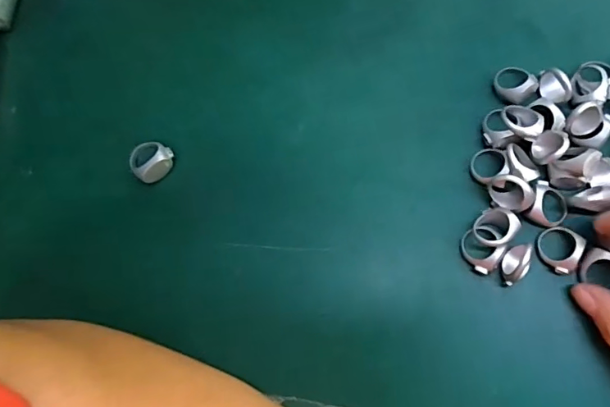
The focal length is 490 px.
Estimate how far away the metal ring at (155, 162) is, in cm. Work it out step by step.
Endpoints: (129, 162), (175, 162)
True size: about 2.4 cm
Apparent size = 175 - 129 = 46 px
Distance = focal length * true size / apparent size = 490 * 2.4 / 46 = 25.6 cm
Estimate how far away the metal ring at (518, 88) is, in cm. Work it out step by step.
Endpoints: (492, 85), (539, 85)
True size: about 2.6 cm
Apparent size = 539 - 492 = 47 px
Distance = focal length * true size / apparent size = 490 * 2.6 / 47 = 27.1 cm
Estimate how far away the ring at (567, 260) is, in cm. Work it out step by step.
Endpoints: (535, 245), (586, 245)
True size: about 2.5 cm
Apparent size = 586 - 535 = 51 px
Distance = focal length * true size / apparent size = 490 * 2.5 / 51 = 24.0 cm
